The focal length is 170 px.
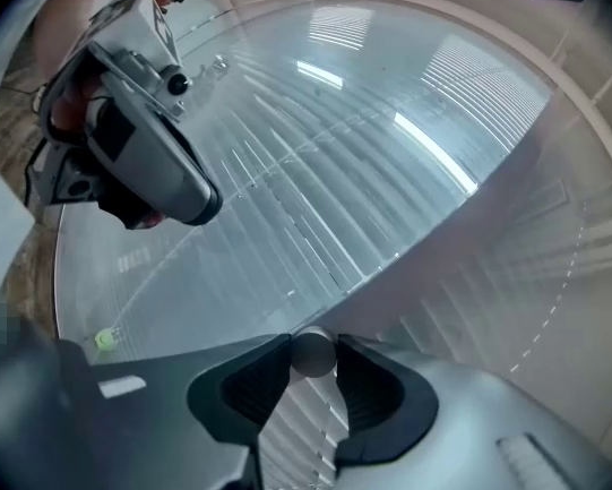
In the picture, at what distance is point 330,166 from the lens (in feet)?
0.63

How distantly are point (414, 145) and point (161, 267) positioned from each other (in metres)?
0.39

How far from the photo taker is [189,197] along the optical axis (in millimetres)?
73

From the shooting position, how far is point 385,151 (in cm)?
18.4

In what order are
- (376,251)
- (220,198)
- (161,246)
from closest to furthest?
(220,198) < (376,251) < (161,246)

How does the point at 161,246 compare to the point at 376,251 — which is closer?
the point at 376,251

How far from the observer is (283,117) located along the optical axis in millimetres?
235

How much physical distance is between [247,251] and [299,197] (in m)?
0.08

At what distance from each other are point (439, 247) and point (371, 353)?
0.352 feet

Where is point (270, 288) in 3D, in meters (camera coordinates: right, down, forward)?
(-0.036, 0.044, 0.168)

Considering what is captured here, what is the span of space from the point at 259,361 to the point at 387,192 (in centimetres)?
18.5

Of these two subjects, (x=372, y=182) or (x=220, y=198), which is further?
(x=372, y=182)

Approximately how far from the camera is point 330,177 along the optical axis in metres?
0.19

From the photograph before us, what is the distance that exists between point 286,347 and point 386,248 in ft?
0.41

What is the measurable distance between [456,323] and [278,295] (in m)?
0.18

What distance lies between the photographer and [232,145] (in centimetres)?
23.9

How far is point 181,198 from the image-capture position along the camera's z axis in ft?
0.23

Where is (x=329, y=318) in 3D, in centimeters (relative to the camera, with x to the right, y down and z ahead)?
(1.7, 5.4, 11.7)

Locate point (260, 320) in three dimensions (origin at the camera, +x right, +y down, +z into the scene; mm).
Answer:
(-46, 76, 160)

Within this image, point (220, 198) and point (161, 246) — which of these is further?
point (161, 246)

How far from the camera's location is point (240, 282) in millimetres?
176

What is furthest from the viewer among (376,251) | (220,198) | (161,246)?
(161,246)

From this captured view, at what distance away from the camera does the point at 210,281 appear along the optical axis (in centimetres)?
18.4
